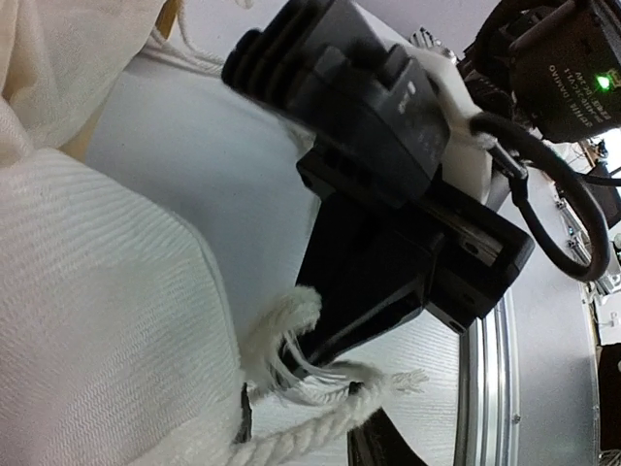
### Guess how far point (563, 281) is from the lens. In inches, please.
The camera is 19.8 in from point (563, 281).

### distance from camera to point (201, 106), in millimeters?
The camera is 234 mm from point (201, 106).

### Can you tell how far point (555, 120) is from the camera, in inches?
Around 4.0 in.

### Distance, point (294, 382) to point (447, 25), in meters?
roughly 0.739 m

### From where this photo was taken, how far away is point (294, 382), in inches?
4.6 in, roughly.

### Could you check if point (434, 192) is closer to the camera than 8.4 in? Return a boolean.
True

